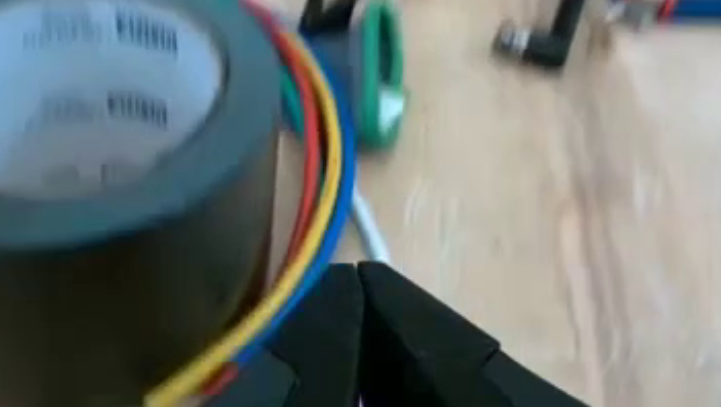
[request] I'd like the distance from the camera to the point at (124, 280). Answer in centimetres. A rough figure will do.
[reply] 13
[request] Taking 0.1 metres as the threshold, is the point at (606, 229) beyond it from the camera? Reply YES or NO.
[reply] YES
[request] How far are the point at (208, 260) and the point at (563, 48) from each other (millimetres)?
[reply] 217
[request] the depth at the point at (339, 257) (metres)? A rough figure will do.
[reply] 0.22
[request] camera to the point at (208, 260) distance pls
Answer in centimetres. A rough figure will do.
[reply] 15
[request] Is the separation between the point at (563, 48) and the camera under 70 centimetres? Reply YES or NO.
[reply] YES
